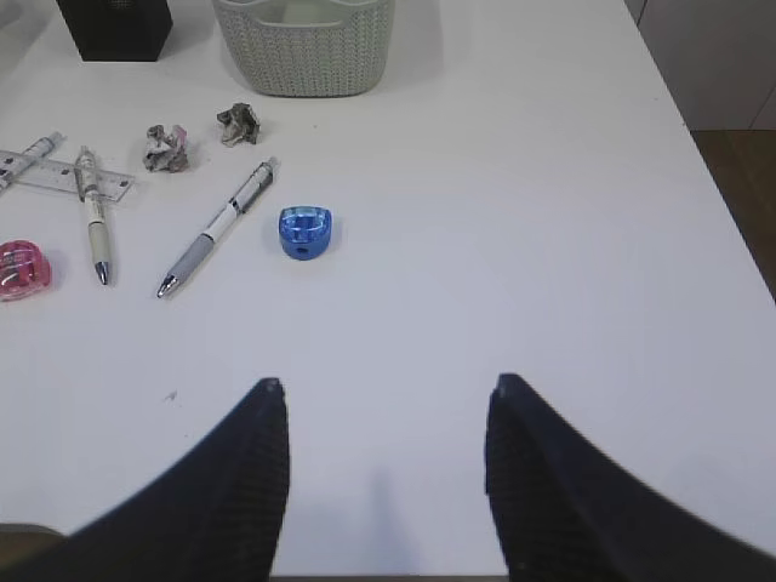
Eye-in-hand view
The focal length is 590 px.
the blue sharpener width: 3.5 cm
sensor-to-blue sharpener distance: 42.5 cm
